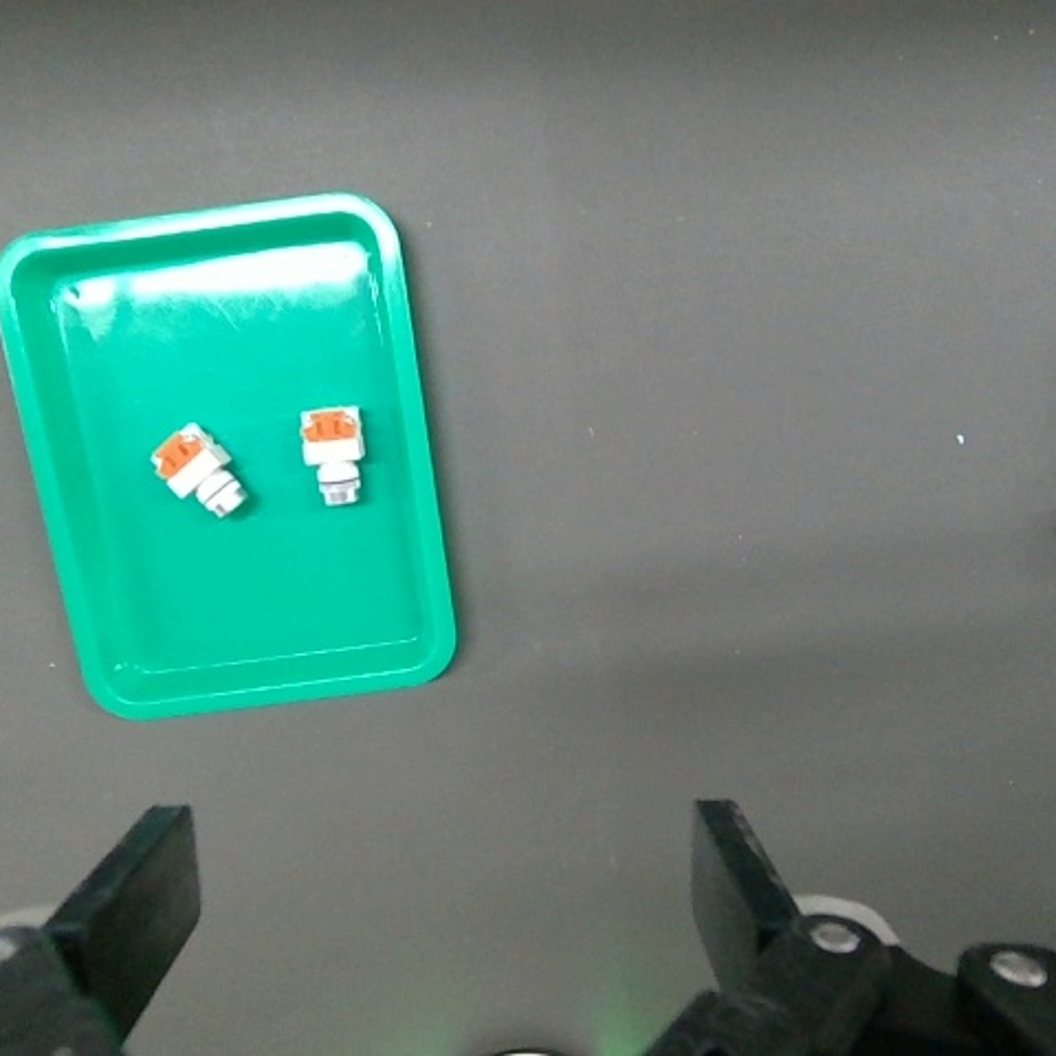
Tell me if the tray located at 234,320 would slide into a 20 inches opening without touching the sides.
yes
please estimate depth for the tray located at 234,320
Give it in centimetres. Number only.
57.4
